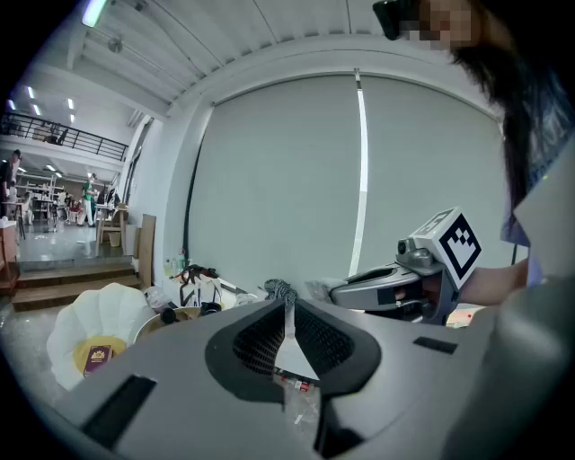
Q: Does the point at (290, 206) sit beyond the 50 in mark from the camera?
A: No.
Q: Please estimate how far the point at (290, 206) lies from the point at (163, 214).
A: 54.1 in.
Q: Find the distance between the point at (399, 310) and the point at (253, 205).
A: 40.8 in.
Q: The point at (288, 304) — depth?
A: 28.9 in.
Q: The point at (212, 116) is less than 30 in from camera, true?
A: No.
